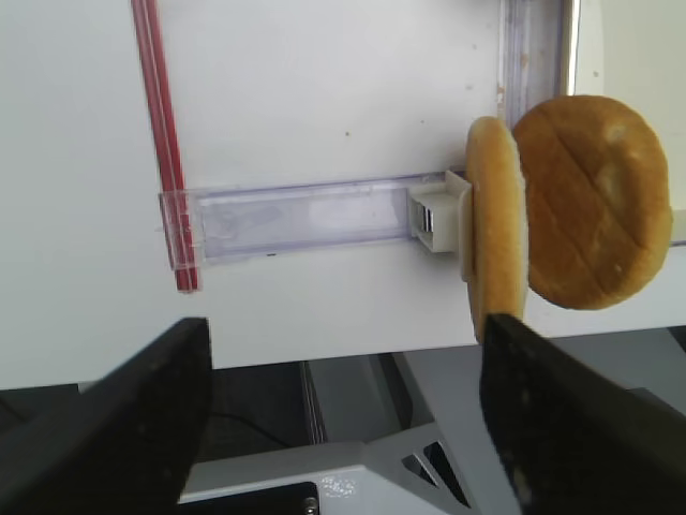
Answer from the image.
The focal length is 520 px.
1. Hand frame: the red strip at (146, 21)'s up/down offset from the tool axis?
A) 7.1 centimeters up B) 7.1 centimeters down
A
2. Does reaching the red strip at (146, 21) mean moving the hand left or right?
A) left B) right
A
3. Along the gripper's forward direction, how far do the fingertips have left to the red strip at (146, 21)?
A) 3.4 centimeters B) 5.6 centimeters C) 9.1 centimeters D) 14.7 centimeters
D
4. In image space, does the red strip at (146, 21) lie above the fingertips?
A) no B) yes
B
